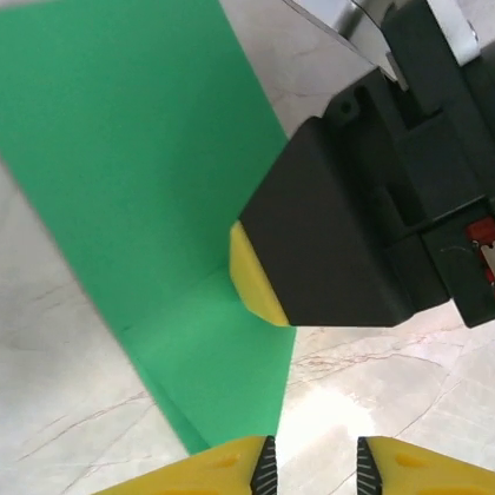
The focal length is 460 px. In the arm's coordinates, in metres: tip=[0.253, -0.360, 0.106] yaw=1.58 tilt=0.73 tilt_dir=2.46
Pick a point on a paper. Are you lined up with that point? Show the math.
Paper: at (119, 177)
Spot straight below the gripper: (197, 401)
Error right in the image ≈ -0.029 m
Error up in the image ≈ 0.078 m
Image right, in the arm's axes = (cos(yaw), sin(yaw)) = (cos(1.58), sin(1.58)) = (-0.009, 1.000)
Image up, in the arm's axes = (-sin(yaw), cos(yaw)) = (-1.000, -0.009)
Move = error right × image right + error up × image up = -0.029 × (-0.009, 1.000) + 0.078 × (-1.000, -0.009) = (-0.078, -0.030) m
Target = tip + move = (0.253, -0.360) + (-0.078, -0.030) = (0.175, -0.390) m
Distance to move = √((-0.078)² + (-0.030)²) = 0.084 m
Lined up (within 0.02 m)? 0.084 ≥ 0.02, so no
